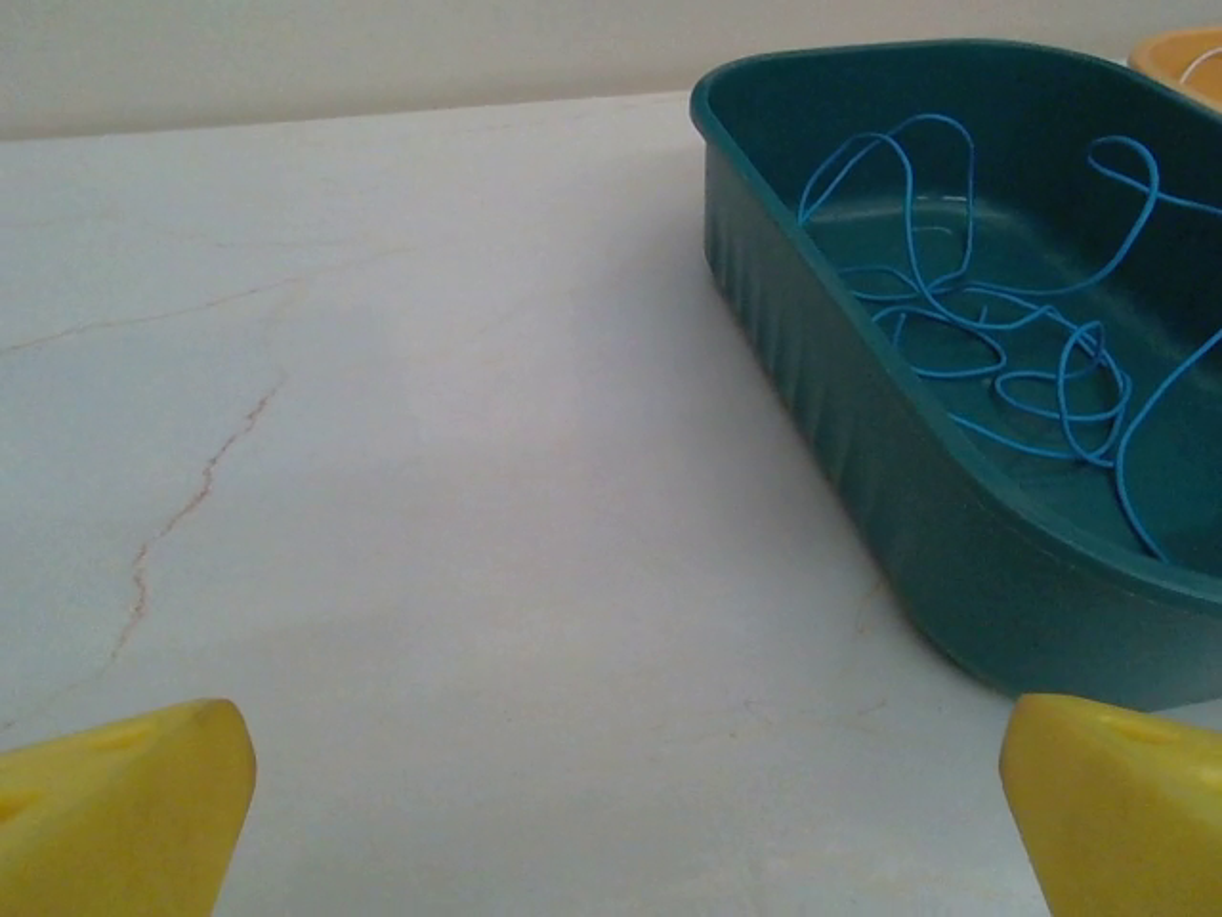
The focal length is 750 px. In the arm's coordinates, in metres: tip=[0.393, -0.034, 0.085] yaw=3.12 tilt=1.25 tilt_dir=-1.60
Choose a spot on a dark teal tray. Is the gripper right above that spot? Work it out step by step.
Dark teal tray: at (1007, 553)
Going straight down, the gripper lands at: (619, 904)
Offset right in the picture ≈ 0.071 m
Offset up in the picture ≈ 0.044 m
Picture right, in the arm's axes = (cos(yaw), sin(yaw)) = (cos(3.12), sin(3.12)) = (-1.000, 0.022)
Picture up, in the arm's axes = (-sin(yaw), cos(yaw)) = (-0.022, -1.000)
Move = offset right * picture right + offset up * picture up = 0.071 * (-1.000, 0.022) + 0.044 * (-0.022, -1.000) = (-0.072, -0.042) m
Target = tip + move = (0.393, -0.034) + (-0.072, -0.042) = (0.321, -0.076) m
Distance to move = sqrt((-0.072)^2 + (-0.042)^2) = 0.083 m
Lined up (within 0.02 m)? 0.083 >= 0.02, so no
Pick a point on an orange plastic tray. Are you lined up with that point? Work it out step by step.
Orange plastic tray: at (1177, 58)
Going straight down, the gripper lands at: (619, 904)
Offset right in the picture ≈ 0.222 m
Offset up in the picture ≈ 0.279 m
Picture right, in the arm's axes = (cos(yaw), sin(yaw)) = (cos(3.12), sin(3.12)) = (-1.000, 0.022)
Picture up, in the arm's axes = (-sin(yaw), cos(yaw)) = (-0.022, -1.000)
Move = offset right * picture right + offset up * picture up = 0.222 * (-1.000, 0.022) + 0.279 * (-0.022, -1.000) = (-0.228, -0.274) m
Target = tip + move = (0.393, -0.034) + (-0.228, -0.274) = (0.165, -0.308) m
Distance to move = sqrt((-0.228)^2 + (-0.274)^2) = 0.356 m
Lined up (within 0.02 m)? 0.356 >= 0.02, so no
